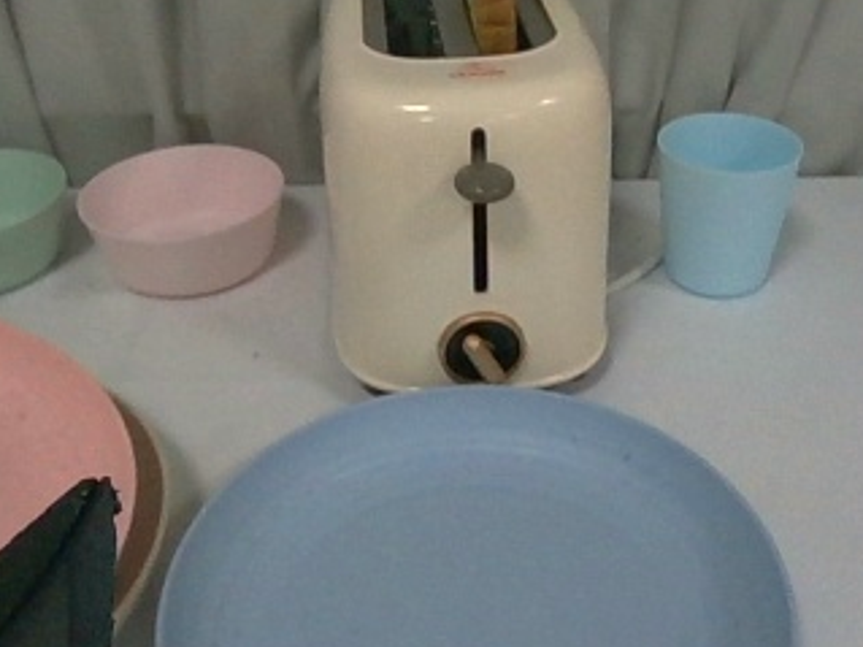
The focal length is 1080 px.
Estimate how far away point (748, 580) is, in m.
0.403
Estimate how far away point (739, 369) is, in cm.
54.5
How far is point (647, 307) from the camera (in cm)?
59.5
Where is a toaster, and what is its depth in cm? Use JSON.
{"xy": [463, 155], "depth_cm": 44.8}
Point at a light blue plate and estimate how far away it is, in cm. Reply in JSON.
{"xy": [474, 629], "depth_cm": 40.3}
